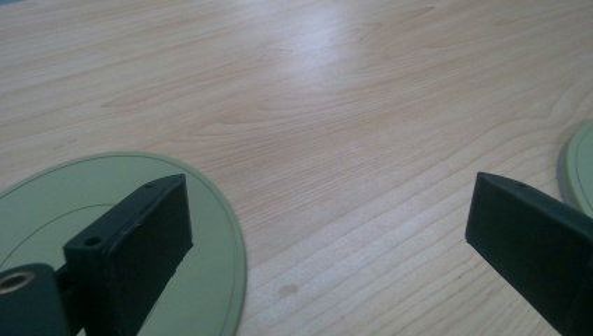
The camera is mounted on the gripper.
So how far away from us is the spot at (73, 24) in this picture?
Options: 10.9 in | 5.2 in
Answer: 10.9 in
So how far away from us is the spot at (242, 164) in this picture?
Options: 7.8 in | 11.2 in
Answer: 7.8 in
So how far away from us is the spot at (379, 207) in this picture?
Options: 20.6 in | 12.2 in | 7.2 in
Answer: 7.2 in
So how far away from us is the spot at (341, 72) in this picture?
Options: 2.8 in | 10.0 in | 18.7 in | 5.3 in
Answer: 10.0 in
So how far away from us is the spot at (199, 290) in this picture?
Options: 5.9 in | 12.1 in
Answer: 5.9 in
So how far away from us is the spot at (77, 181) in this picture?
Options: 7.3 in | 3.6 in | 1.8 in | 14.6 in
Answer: 7.3 in
